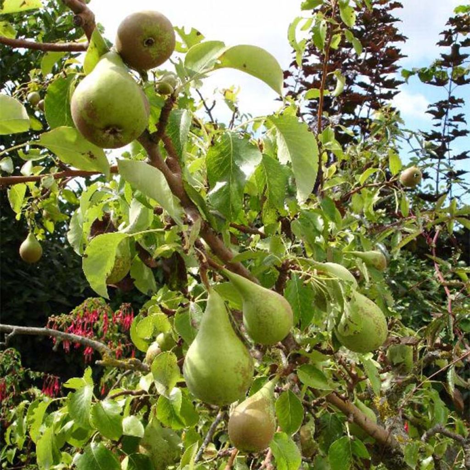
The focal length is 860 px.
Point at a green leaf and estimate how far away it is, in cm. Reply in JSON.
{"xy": [297, 152], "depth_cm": 79.3}
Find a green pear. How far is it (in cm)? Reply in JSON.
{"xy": [217, 358], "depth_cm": 72.4}
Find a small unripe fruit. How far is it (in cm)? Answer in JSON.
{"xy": [30, 249], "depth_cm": 171.5}
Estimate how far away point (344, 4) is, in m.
1.201
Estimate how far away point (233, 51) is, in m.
0.720
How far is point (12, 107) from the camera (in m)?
0.685
